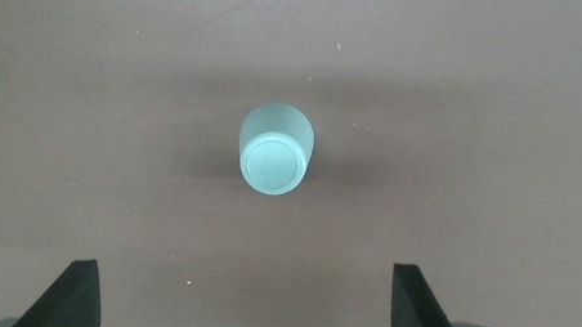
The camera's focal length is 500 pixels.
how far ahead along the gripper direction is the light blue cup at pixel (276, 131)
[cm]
26.5 cm
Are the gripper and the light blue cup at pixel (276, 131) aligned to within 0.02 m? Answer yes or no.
yes
